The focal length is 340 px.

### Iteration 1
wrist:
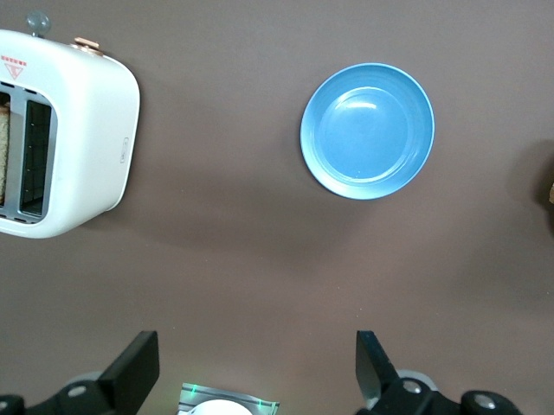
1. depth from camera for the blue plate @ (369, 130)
About 0.514 m from the camera.

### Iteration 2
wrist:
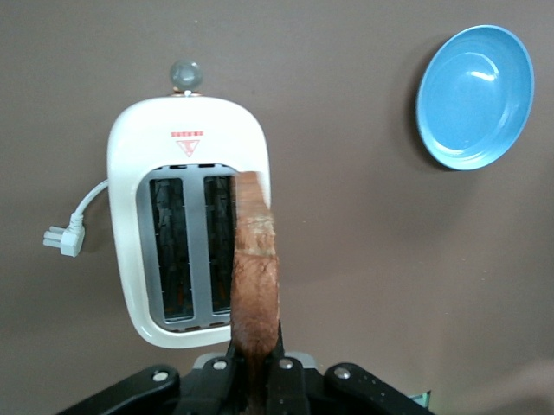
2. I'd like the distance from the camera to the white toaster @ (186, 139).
0.253 m.
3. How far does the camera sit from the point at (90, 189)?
Around 0.392 m.
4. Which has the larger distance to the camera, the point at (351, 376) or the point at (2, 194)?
My answer is the point at (2, 194).
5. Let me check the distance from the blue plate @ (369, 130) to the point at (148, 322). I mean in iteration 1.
The distance is about 0.512 m.
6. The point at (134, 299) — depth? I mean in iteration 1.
Estimated at 0.599 m.
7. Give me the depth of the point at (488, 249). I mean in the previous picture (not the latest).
Estimated at 0.579 m.
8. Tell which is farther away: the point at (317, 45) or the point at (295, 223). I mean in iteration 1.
The point at (295, 223) is farther.
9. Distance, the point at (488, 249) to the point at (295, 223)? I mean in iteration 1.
About 0.341 m.
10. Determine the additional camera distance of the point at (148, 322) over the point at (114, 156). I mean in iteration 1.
It's 0.157 m farther away.
